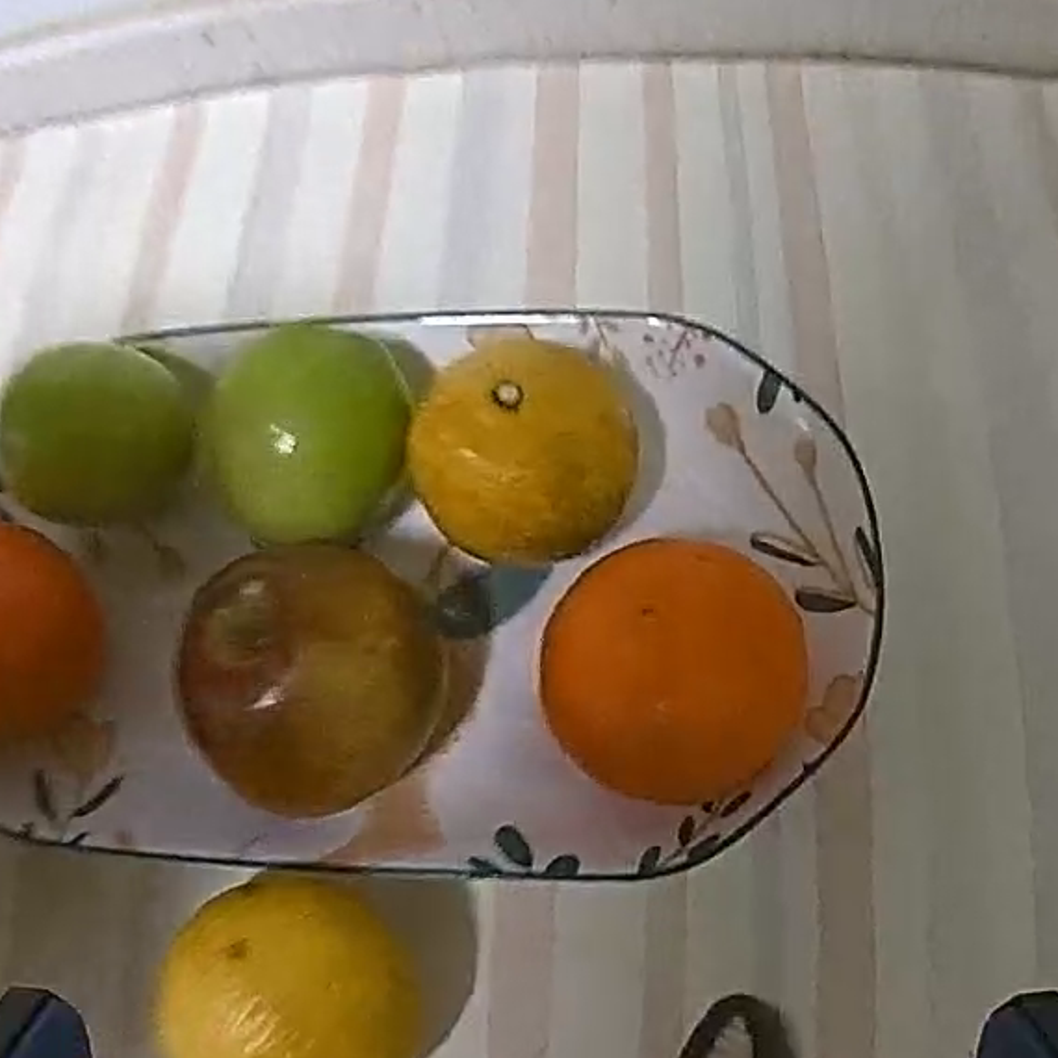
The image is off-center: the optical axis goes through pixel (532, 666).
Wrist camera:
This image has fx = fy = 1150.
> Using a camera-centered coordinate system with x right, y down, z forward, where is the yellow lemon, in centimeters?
(-5.0, 6.7, 23.2)
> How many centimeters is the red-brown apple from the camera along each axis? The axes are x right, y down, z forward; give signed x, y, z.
(-4.6, -0.1, 25.0)
